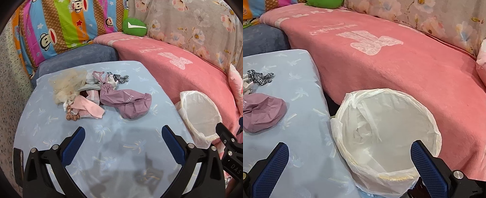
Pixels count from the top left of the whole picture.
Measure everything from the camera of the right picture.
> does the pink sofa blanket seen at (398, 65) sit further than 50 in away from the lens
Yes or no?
no
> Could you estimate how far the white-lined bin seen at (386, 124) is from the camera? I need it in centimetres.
46.3 cm
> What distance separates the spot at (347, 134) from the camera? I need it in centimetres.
41.6 cm
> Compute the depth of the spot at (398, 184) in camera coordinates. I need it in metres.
0.232 m
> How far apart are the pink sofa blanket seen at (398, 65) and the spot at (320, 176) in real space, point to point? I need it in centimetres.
40.5 cm
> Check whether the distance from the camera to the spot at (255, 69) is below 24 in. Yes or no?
yes
